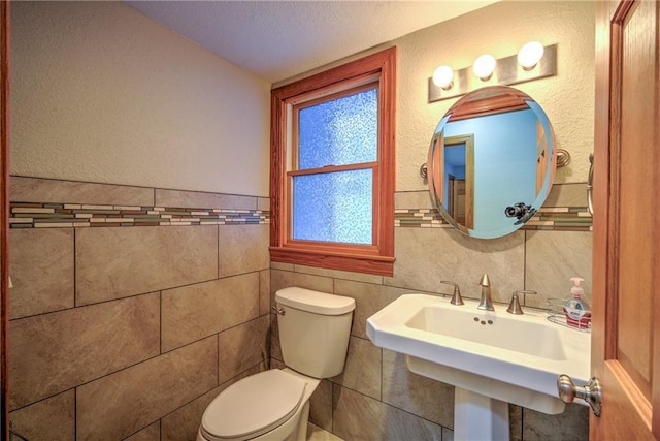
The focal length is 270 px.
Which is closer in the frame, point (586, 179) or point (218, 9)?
point (586, 179)

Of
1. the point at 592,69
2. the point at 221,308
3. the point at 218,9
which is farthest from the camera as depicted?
the point at 221,308

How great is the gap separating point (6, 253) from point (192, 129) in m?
1.18

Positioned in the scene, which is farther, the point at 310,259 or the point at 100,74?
the point at 310,259

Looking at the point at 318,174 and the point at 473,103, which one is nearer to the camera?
the point at 473,103

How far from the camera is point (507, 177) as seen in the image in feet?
3.82

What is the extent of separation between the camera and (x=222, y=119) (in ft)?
5.26

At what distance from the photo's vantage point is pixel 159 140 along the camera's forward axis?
1329 mm

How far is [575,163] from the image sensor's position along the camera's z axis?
1.03 meters

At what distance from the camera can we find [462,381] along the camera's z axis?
91 centimetres

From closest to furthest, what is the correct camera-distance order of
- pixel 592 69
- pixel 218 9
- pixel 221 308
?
pixel 592 69 → pixel 218 9 → pixel 221 308

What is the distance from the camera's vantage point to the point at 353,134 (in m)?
1.69

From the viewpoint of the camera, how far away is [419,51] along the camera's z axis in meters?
1.36

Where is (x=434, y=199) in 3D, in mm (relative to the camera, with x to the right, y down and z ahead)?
(496, -98, 1300)

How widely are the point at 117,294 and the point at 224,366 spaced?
2.43 ft

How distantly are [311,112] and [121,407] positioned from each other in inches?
73.8

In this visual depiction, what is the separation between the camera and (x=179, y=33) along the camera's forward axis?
4.60 feet

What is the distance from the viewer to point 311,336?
148 cm

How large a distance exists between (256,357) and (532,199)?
1776mm

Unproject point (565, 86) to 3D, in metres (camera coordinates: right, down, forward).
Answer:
(0.90, -0.51, 1.05)

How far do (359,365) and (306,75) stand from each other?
177 cm

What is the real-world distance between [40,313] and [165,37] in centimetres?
131

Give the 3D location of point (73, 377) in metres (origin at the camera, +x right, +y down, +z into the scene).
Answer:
(-1.00, 0.61, 1.07)
